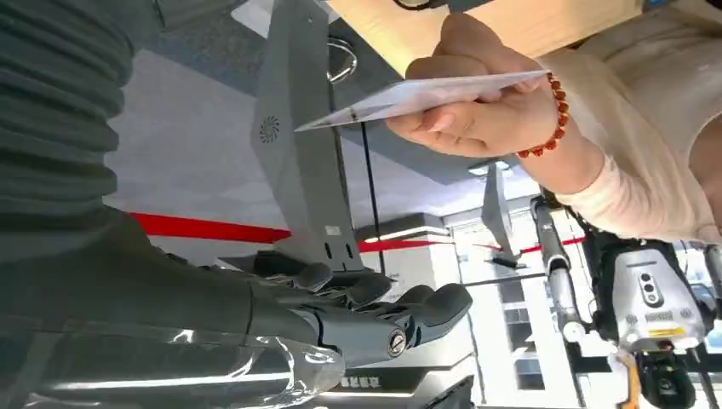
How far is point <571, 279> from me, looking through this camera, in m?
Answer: 1.64 m
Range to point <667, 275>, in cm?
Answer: 144 cm
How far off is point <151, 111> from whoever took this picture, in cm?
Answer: 192 cm
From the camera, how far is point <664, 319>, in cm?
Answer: 142 cm
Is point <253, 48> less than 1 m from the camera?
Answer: No
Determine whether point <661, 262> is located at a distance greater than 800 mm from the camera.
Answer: Yes
